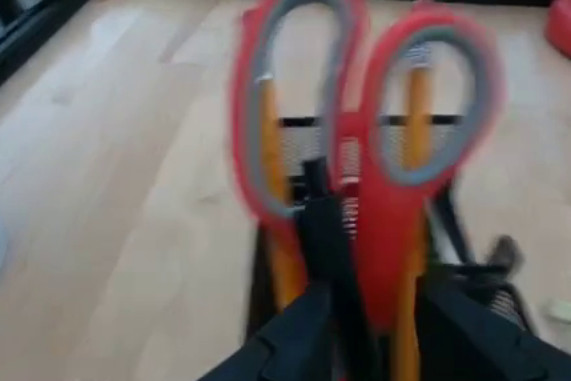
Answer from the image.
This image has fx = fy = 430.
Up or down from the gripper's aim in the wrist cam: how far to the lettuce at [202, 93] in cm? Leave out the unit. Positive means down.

No lettuce visible.

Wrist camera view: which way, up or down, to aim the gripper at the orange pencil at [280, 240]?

up

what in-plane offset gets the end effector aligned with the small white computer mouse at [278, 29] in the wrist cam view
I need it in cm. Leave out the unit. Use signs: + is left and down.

Not in the image.

